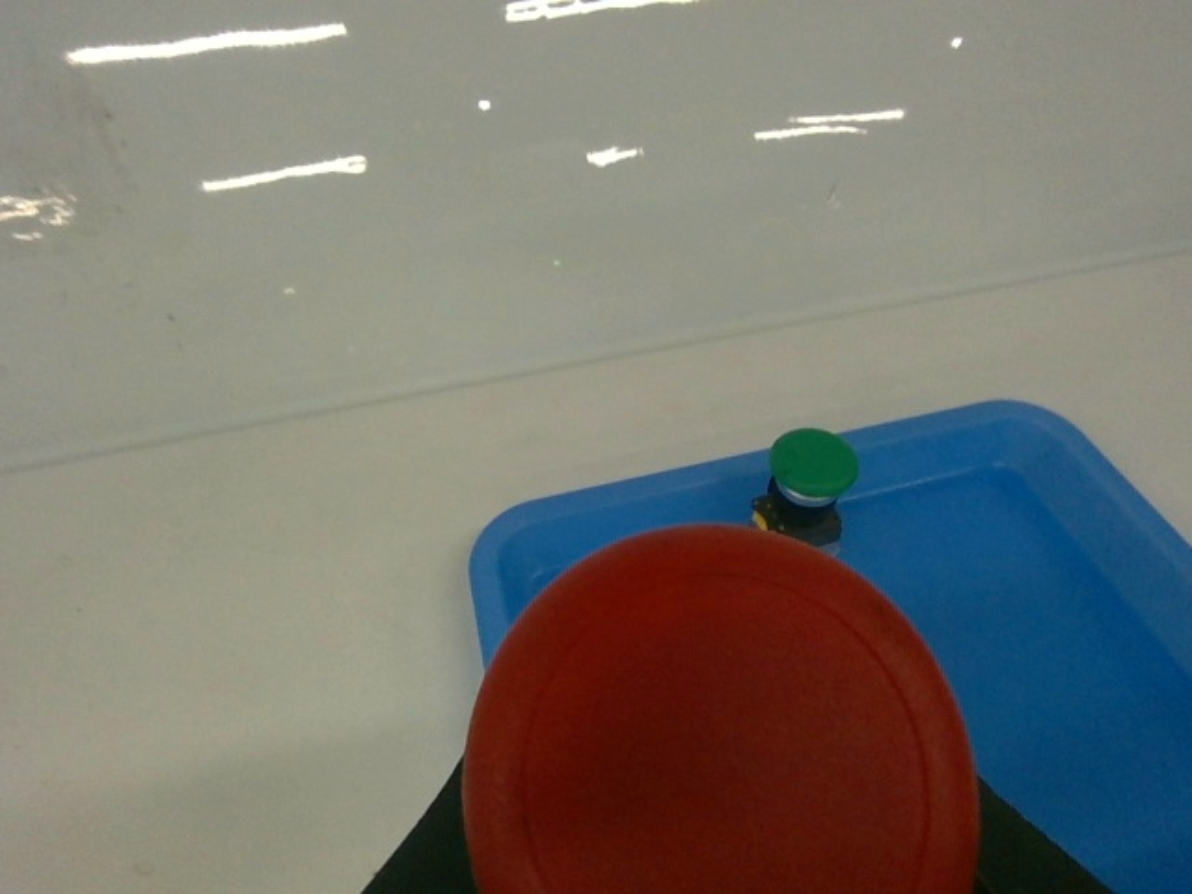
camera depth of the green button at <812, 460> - 0.322 meters.
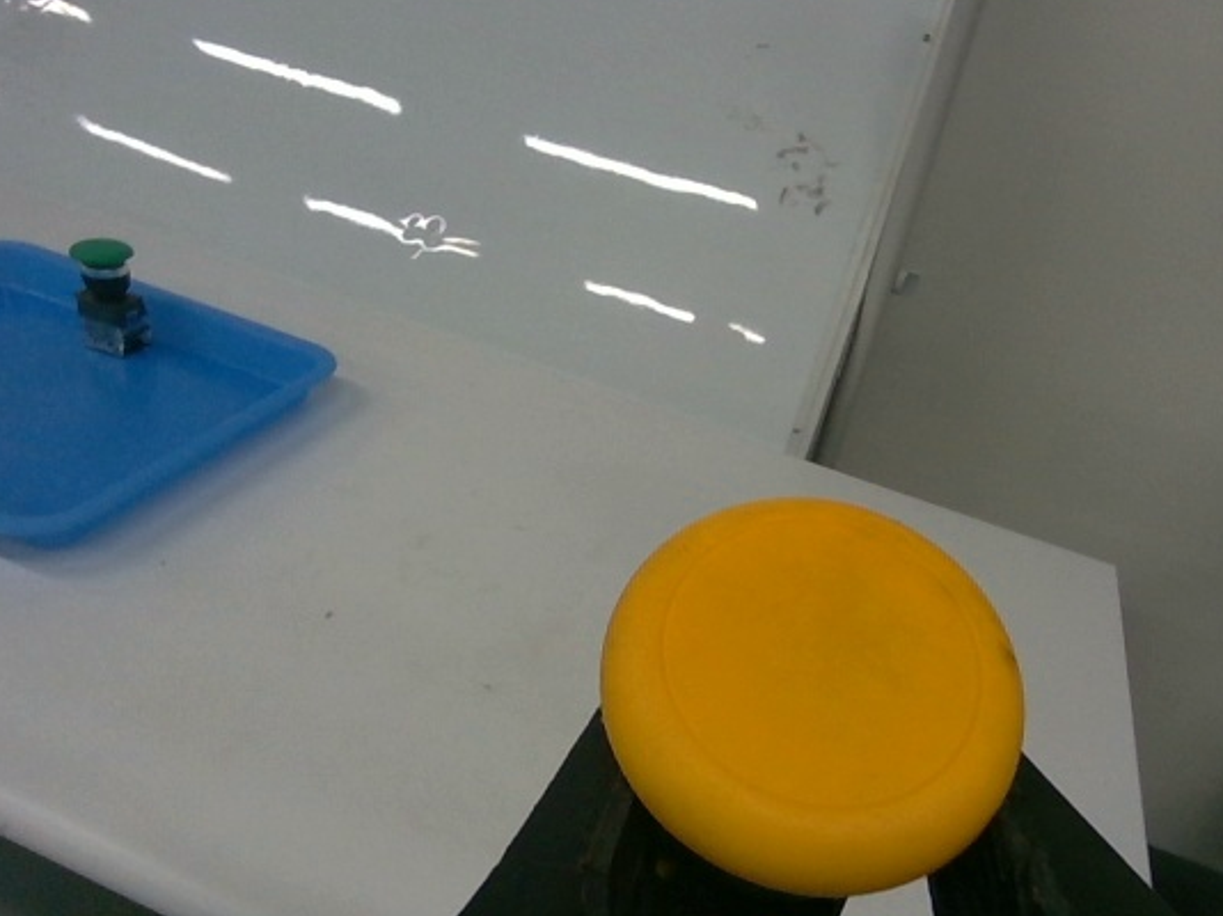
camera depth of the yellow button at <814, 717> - 0.072 meters.
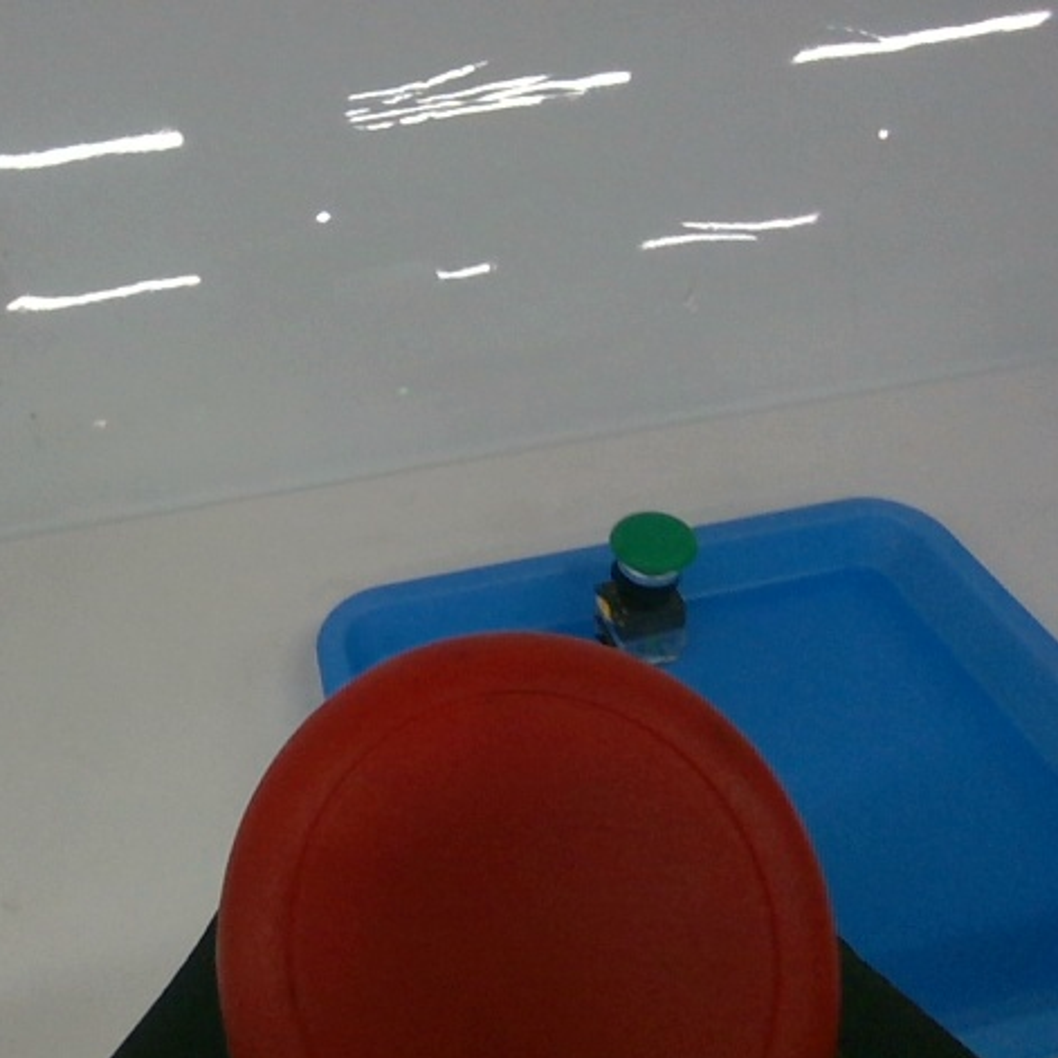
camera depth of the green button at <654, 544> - 0.397 meters.
